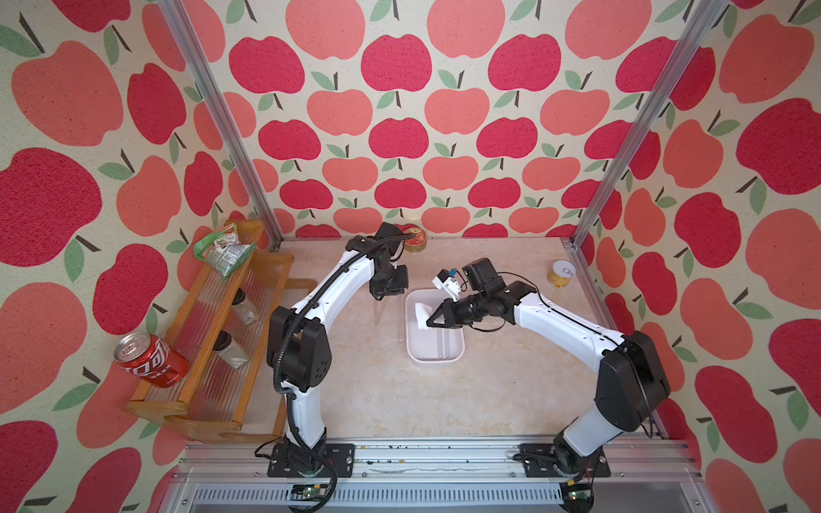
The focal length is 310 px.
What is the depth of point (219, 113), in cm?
86.3
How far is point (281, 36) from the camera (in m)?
0.77
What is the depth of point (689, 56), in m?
0.76
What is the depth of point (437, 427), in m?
0.80
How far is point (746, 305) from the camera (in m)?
0.63
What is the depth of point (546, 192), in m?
1.11
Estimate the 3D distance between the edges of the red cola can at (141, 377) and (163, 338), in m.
0.07
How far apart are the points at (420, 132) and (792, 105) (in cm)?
77.2
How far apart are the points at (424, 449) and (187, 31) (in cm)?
114.8
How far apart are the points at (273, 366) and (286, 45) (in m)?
0.77
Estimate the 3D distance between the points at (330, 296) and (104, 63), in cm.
57.7
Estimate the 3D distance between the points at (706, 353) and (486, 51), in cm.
89.8
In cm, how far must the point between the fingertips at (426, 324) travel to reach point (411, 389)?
20.6
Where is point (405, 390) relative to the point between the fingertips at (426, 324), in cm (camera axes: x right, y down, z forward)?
-5.7, 19.4, 6.0
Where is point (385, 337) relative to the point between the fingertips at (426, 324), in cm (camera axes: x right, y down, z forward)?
-12.1, 6.8, 16.0
